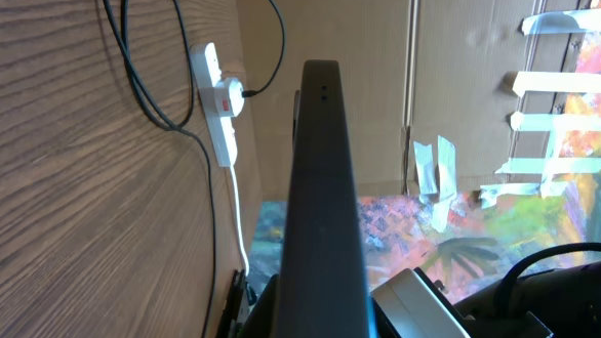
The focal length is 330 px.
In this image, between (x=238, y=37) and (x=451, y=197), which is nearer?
(x=238, y=37)

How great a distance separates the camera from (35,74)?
205 mm

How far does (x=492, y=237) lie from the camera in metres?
1.165

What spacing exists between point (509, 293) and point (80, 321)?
0.289 m

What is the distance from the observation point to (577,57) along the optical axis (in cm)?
90.5

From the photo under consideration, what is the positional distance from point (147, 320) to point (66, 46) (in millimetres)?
249

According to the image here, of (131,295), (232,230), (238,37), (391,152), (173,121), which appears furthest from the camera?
(391,152)

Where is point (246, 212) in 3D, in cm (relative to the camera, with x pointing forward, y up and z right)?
(79.4, -10.4, -12.8)

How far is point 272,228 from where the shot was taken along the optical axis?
44.80 inches

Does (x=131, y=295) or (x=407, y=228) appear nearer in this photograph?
(x=131, y=295)

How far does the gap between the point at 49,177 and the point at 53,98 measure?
2.10 inches

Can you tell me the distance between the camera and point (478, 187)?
107.5 cm

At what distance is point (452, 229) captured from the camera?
1146 mm

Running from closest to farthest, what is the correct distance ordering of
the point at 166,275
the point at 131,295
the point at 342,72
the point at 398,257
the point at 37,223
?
1. the point at 37,223
2. the point at 131,295
3. the point at 166,275
4. the point at 342,72
5. the point at 398,257

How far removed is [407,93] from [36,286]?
912 mm

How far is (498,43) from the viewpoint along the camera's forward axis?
884 mm

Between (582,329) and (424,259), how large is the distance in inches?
43.57

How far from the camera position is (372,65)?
2.945 feet

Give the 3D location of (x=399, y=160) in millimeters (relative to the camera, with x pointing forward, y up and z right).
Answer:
(1020, 26, 302)

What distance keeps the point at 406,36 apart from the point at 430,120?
24.7cm

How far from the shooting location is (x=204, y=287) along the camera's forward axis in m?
0.478

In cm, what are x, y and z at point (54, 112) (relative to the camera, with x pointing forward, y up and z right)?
(21.8, 3.8, -16.3)

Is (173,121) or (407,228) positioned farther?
(407,228)
